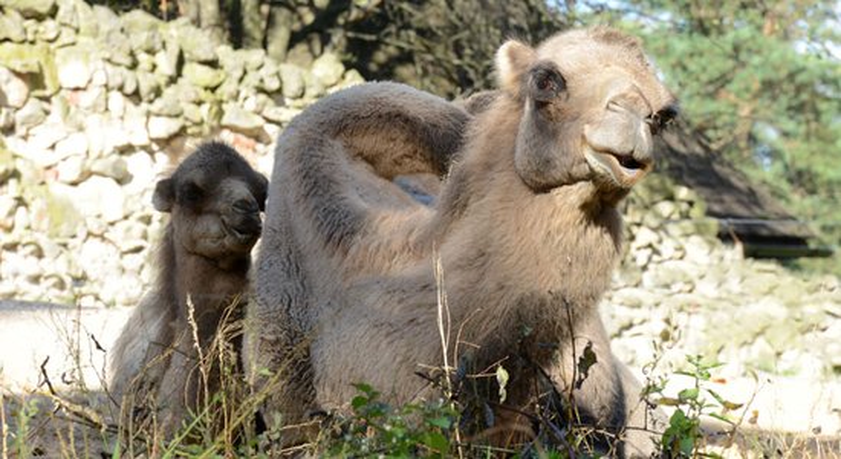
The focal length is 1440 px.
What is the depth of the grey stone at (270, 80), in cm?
1470.3
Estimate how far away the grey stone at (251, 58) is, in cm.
1475.0
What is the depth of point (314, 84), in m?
15.016
